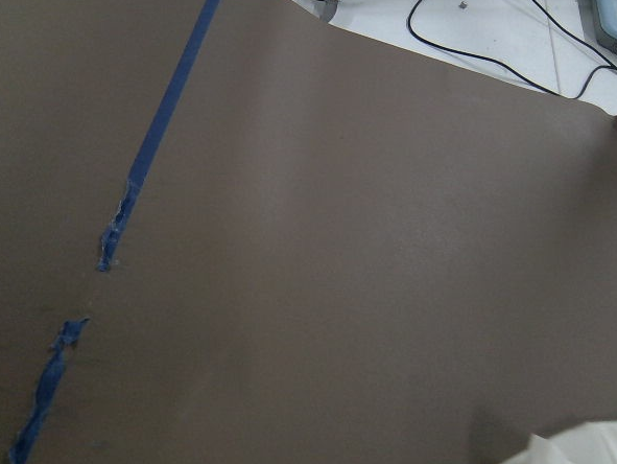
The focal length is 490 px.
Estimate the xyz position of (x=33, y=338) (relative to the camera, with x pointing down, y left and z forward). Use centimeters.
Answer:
(5.2, 13.5, 23.7)

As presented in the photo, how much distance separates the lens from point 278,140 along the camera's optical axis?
33.4cm

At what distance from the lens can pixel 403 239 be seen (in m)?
0.319

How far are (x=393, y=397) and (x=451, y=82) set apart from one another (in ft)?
0.886

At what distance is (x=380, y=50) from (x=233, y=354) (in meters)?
0.281

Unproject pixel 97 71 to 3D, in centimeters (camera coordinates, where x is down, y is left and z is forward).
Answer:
(-10.7, 14.0, 32.6)

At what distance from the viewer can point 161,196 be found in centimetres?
29.2

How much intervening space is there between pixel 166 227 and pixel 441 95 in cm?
24.7

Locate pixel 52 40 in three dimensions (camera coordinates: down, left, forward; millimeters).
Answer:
(-129, 173, 330)

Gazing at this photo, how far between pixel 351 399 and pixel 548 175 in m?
0.247

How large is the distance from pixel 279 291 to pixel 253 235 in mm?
38

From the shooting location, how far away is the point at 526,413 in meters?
0.280

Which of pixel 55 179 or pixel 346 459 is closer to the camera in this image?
pixel 346 459

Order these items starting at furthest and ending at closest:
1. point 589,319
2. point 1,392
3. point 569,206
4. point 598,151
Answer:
1. point 598,151
2. point 569,206
3. point 589,319
4. point 1,392

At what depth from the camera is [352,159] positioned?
34.2 cm

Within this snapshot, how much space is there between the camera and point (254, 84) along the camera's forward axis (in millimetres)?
354

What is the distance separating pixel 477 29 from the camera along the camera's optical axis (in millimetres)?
643

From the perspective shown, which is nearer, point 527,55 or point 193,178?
point 193,178

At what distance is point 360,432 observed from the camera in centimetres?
25.2

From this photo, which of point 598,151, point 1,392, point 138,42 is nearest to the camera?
point 1,392

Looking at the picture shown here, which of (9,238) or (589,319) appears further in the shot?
(589,319)

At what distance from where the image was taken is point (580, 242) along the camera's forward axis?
35.6 centimetres

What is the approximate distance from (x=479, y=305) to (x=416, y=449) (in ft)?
0.333
